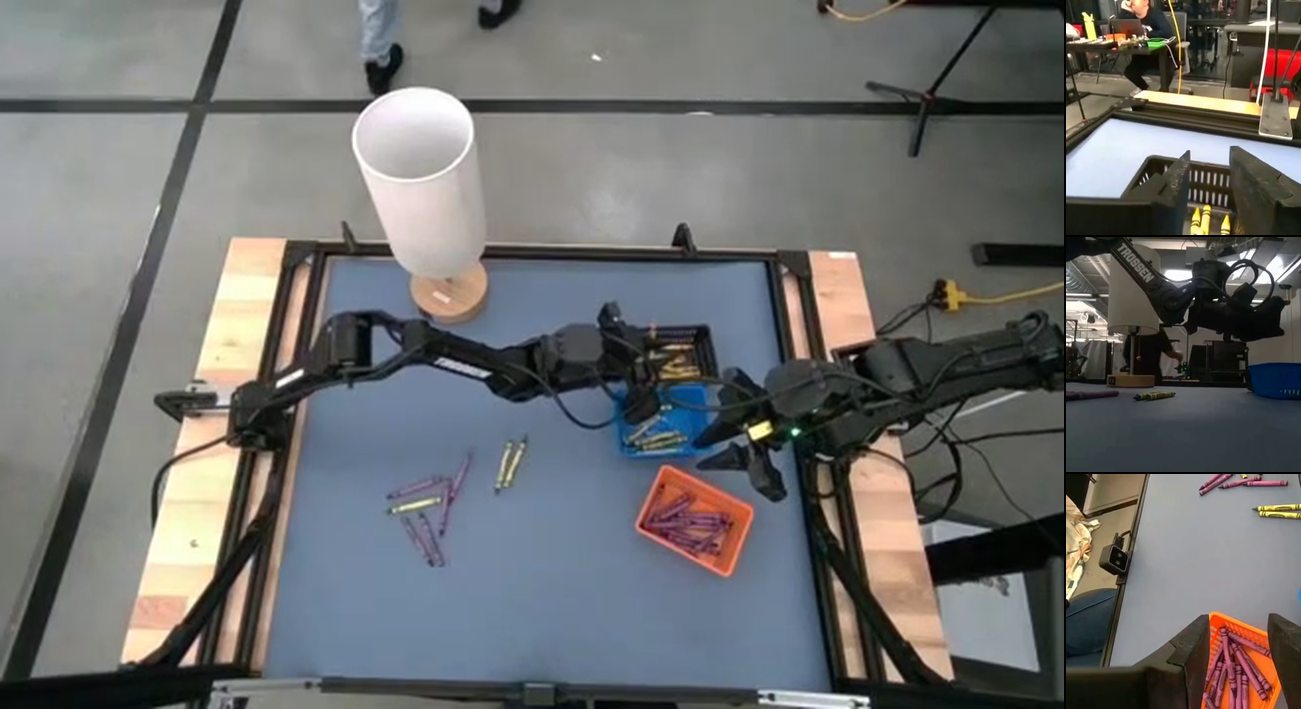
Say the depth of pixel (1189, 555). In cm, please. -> 41.2
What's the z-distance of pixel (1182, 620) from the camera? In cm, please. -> 36.2
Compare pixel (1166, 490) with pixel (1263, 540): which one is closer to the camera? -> pixel (1263, 540)
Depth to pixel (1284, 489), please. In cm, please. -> 37.0
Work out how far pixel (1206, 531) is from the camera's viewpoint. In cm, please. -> 41.8
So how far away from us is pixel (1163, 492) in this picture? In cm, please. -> 53.4
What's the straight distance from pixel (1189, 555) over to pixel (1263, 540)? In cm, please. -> 14.2
